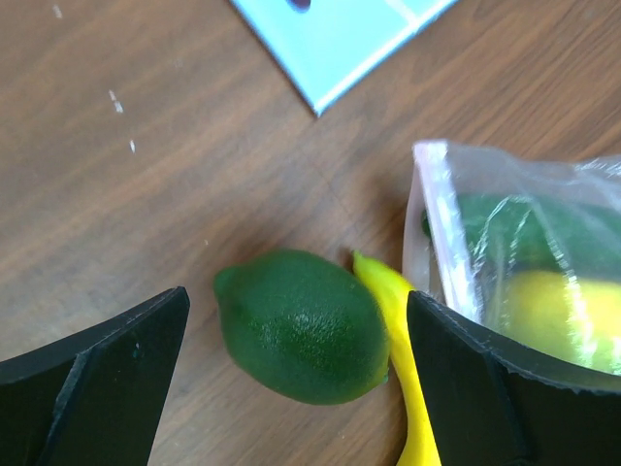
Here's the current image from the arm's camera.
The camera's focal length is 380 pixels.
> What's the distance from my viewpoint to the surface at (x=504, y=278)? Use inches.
7.1 inches
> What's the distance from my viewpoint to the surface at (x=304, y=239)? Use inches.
8.2 inches
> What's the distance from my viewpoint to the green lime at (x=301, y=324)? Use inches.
5.9 inches
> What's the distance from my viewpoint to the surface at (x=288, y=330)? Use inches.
5.8 inches
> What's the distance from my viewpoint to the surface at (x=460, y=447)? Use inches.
3.8 inches
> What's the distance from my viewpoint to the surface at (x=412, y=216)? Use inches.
7.3 inches
